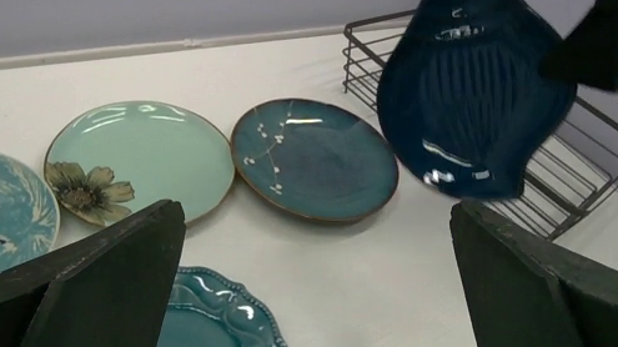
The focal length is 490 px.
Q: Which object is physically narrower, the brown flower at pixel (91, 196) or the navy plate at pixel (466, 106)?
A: brown flower
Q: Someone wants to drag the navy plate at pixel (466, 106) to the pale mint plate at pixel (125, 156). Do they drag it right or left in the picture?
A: left
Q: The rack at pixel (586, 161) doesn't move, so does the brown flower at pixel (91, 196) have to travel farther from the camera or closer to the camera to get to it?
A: farther
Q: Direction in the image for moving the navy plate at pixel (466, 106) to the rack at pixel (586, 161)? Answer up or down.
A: down
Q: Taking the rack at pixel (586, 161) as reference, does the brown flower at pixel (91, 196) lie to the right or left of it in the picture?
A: left
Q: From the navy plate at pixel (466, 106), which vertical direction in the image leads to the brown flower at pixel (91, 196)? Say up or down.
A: down
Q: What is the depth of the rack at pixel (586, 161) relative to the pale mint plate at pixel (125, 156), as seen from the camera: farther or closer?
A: farther
